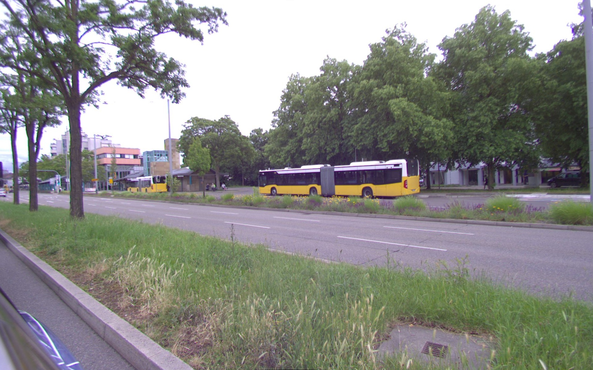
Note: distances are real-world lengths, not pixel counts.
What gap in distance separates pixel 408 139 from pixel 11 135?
104ft

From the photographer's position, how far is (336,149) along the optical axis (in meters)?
31.8

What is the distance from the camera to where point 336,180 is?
28245 mm

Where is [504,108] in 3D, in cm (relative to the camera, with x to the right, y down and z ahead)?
(1803, -619, 2617)

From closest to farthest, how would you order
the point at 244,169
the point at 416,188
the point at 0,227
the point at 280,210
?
the point at 0,227 → the point at 280,210 → the point at 416,188 → the point at 244,169

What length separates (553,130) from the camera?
84.0ft

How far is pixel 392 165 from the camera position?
78.2 feet

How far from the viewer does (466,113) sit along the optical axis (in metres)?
26.6

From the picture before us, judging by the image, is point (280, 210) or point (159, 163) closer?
point (280, 210)

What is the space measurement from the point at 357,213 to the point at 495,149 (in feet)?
55.5

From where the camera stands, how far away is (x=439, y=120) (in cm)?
2379

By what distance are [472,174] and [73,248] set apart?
5930 cm

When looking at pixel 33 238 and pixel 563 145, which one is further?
pixel 563 145

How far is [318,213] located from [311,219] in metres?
2.81

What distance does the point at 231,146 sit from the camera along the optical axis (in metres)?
50.1

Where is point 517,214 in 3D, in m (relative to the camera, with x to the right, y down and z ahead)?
(8.26, 1.10, 11.28)

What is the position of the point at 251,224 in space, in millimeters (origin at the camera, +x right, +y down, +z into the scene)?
(-1612, 1586, 12341)

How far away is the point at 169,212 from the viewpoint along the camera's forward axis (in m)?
19.8

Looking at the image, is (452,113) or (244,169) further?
(244,169)

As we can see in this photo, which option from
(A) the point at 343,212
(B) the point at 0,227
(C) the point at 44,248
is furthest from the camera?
(A) the point at 343,212

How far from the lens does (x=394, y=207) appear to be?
14.7 m

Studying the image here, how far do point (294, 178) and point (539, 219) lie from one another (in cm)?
2484

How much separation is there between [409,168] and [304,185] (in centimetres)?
1069
